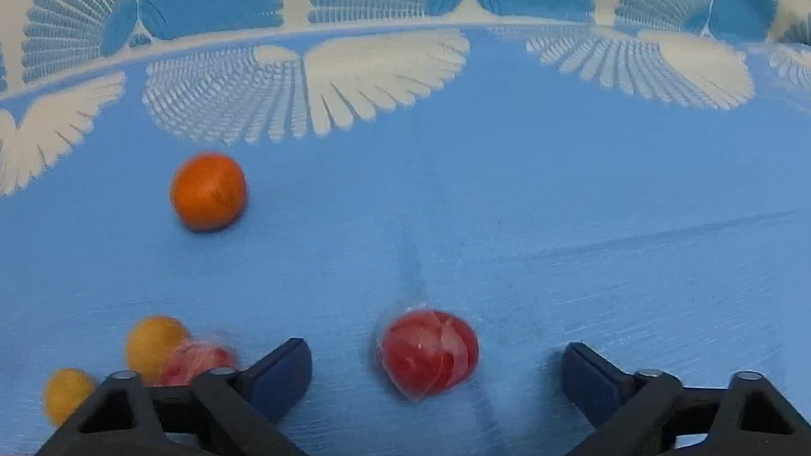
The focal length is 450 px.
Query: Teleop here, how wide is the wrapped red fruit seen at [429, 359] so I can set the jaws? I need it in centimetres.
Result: 3.1 centimetres
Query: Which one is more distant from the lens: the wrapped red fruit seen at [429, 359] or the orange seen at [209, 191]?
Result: The orange
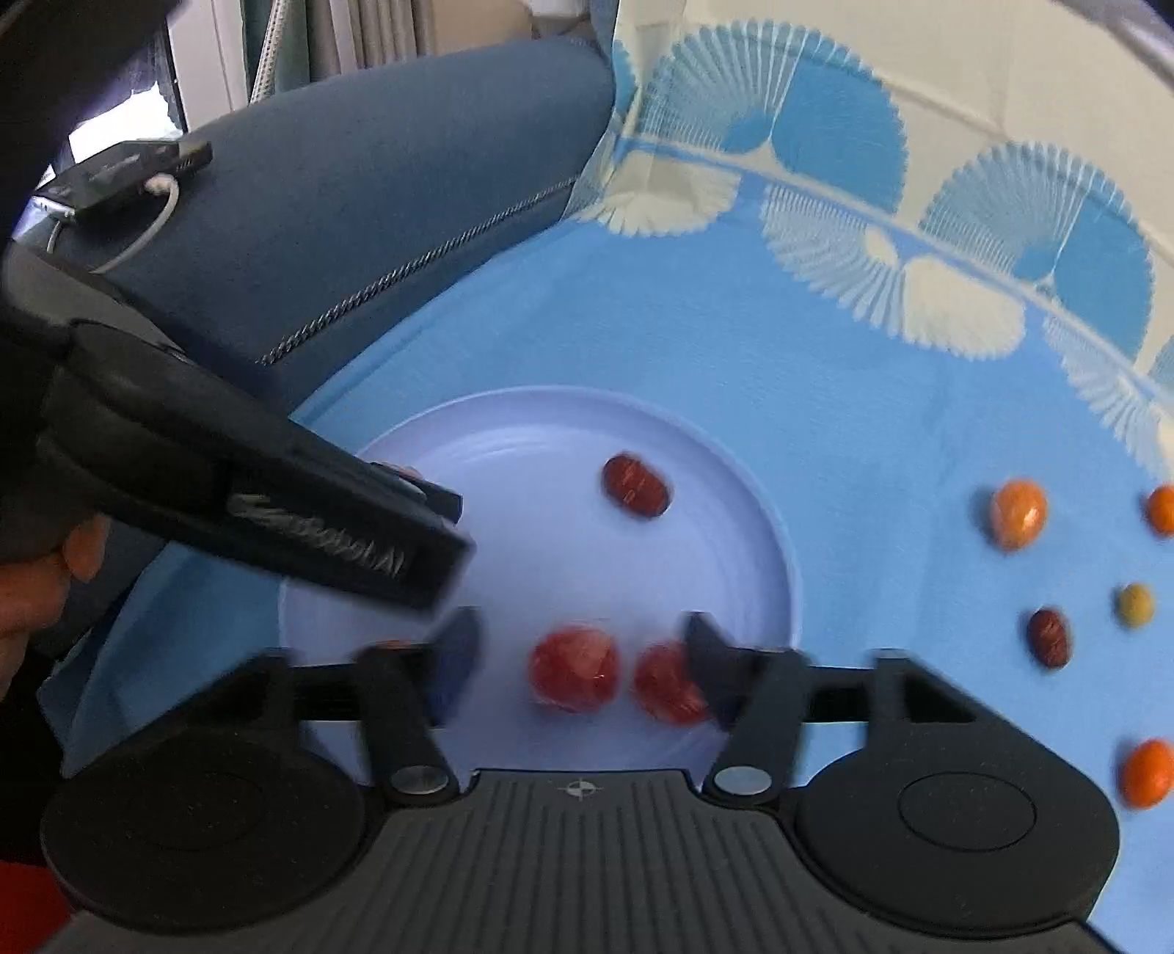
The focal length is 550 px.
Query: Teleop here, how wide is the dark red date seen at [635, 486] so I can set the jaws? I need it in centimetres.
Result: 2.3 centimetres
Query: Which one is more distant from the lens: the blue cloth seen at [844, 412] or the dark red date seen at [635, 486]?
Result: The blue cloth
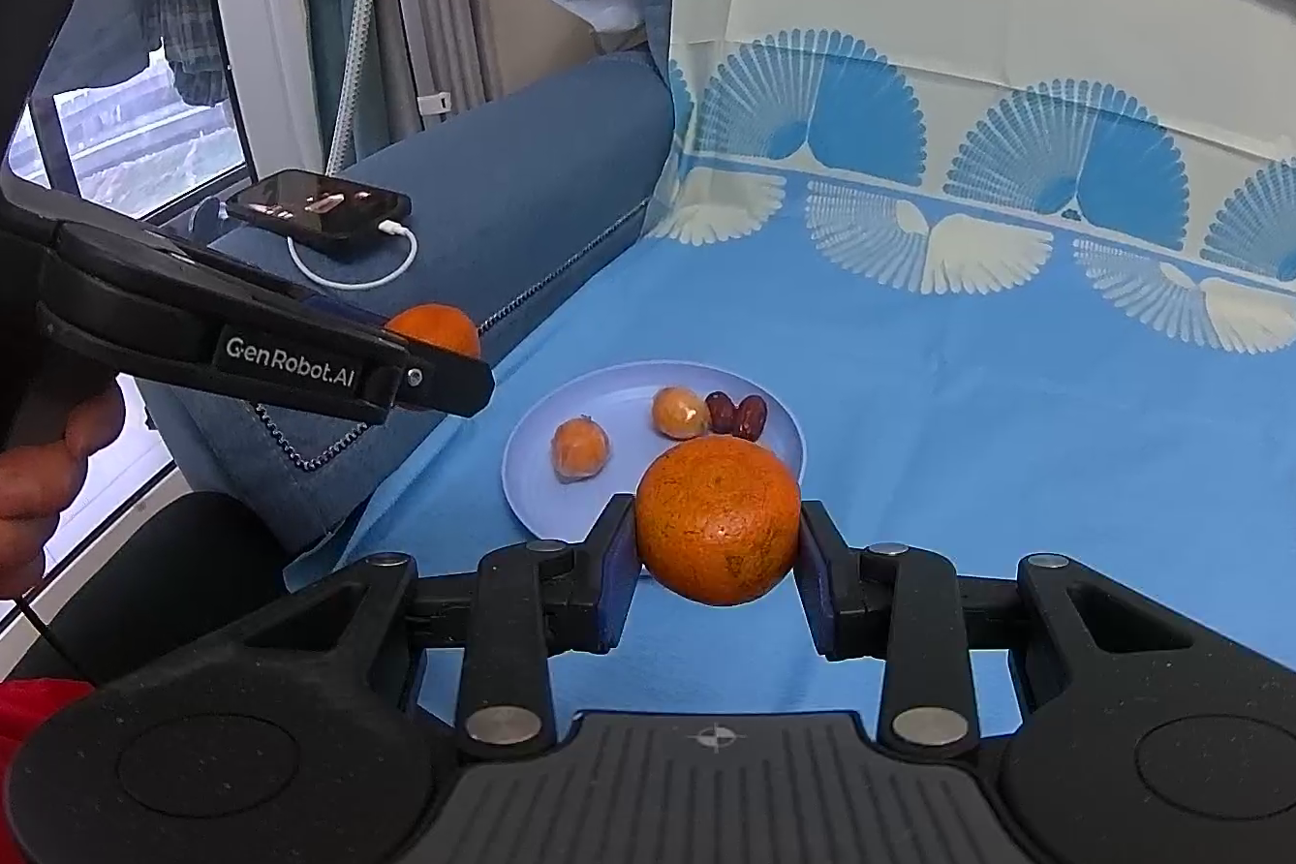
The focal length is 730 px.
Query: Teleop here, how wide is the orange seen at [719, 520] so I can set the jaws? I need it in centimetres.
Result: 3.0 centimetres
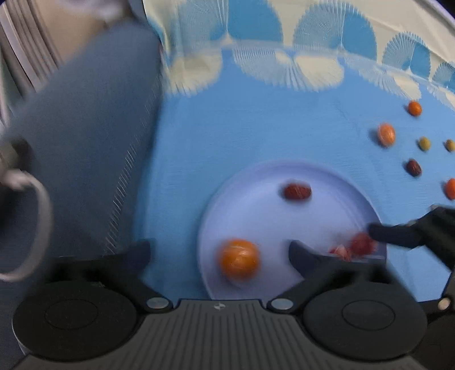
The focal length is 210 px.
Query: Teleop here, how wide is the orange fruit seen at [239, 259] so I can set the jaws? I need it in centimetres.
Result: 4.1 centimetres
